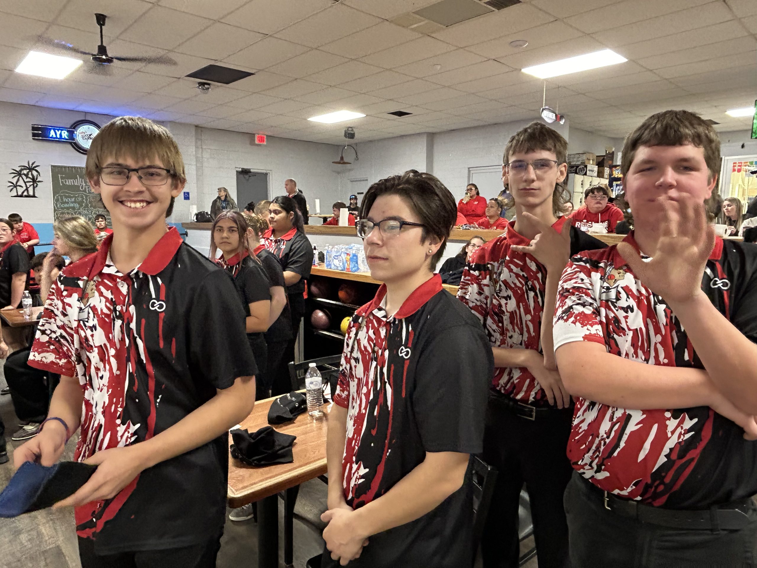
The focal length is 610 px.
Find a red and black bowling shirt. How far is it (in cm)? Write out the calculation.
Pixel: (147, 382)
Endpoints: (111, 237), (161, 546)
Size in the image = sqrt((161 - 111)**2 + (546 - 237)**2) = 313 px
Real size ~ 62.9 cm
Depth = focal length * real size / size in the image = 610 * 62.9 / 313 = 122.6 cm
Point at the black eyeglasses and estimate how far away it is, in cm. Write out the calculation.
Pixel: (140, 172)
Endpoints: (100, 176), (172, 174)
Size in the image = sqrt((172 - 100)**2 + (176 - 174)**2) = 72 px
Real size ~ 14.5 cm
Depth = focal length * real size / size in the image = 610 * 14.5 / 72 = 122.8 cm
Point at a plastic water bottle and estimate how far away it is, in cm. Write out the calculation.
Pixel: (314, 391)
Endpoints: (313, 363), (315, 417)
Size in the image = sqrt((315 - 313)**2 + (417 - 363)**2) = 54 px
Real size ~ 18.8 cm
Depth = focal length * real size / size in the image = 610 * 18.8 / 54 = 212.4 cm
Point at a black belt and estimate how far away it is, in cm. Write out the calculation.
Pixel: (677, 516)
Endpoints: (580, 479), (749, 522)
Size in the image = sqrt((749 - 580)**2 + (522 - 479)**2) = 174 px
Real size ~ 32.9 cm
Depth = focal length * real size / size in the image = 610 * 32.9 / 174 = 115.3 cm
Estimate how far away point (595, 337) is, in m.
1.175
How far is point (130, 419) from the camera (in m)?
1.215
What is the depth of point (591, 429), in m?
1.223
